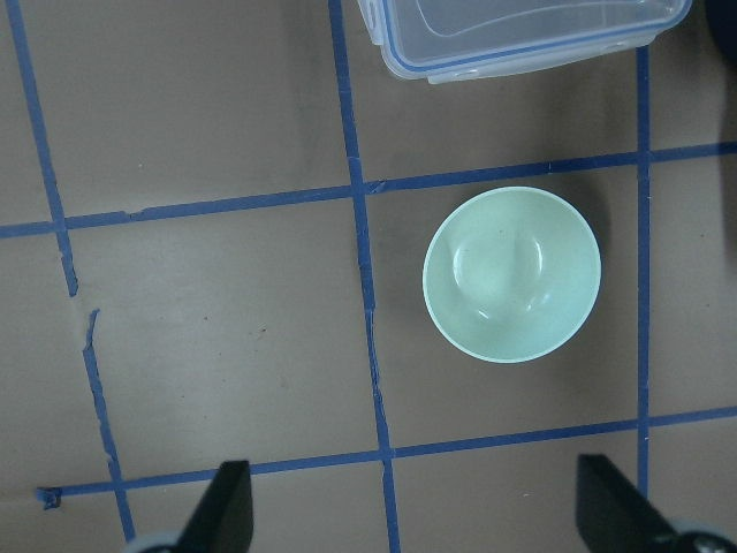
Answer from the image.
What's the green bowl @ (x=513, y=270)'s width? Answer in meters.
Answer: 0.134 meters.
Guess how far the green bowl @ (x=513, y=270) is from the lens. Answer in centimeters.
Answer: 45.3 centimeters.
